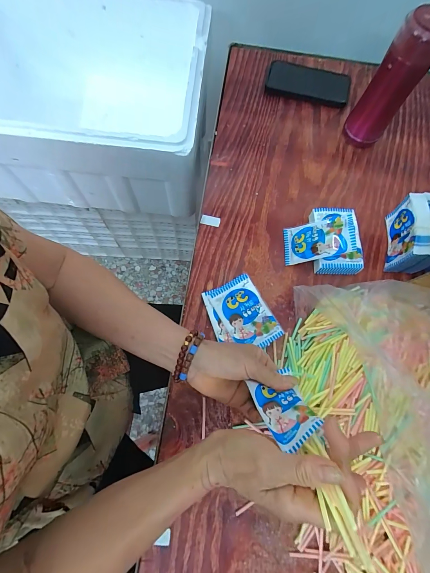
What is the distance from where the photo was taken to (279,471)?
8.72 inches

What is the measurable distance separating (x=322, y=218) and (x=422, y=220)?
0.138 meters

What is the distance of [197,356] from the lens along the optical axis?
1.021 ft

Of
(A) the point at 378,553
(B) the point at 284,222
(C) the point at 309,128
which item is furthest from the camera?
(C) the point at 309,128

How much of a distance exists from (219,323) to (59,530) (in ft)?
0.911

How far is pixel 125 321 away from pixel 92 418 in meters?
0.165

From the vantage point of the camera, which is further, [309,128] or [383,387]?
[309,128]

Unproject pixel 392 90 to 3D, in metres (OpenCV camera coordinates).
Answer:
(0.278, -0.307, 0.429)

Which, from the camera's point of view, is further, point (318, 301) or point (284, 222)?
point (284, 222)

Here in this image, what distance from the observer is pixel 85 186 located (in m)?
0.612

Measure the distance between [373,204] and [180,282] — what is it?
30.19 inches

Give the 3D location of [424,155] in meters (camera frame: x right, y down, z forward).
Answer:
(0.409, -0.256, 0.533)

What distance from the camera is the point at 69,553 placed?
24.3 centimetres

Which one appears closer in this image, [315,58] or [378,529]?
[378,529]

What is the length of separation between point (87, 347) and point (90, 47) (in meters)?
0.790

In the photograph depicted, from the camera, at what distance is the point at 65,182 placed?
1.981 ft

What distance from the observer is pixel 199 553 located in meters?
0.329

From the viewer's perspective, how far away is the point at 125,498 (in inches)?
10.38

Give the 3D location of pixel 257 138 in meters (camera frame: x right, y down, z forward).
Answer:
(0.083, -0.289, 0.533)

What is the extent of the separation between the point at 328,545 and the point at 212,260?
39.6 cm

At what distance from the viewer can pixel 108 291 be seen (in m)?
0.344

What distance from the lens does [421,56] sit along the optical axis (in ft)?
1.240

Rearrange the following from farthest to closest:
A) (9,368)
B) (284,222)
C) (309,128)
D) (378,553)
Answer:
(309,128) > (284,222) > (378,553) > (9,368)
